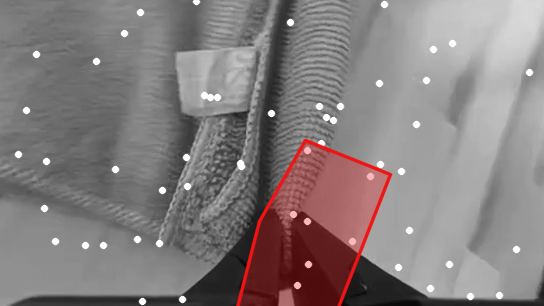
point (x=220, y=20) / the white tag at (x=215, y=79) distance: 25mm
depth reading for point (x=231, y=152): 113mm
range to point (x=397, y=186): 181mm
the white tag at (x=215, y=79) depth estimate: 113mm
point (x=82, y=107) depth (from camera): 107mm
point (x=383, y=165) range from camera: 175mm
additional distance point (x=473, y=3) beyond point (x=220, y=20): 87mm
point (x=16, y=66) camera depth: 99mm
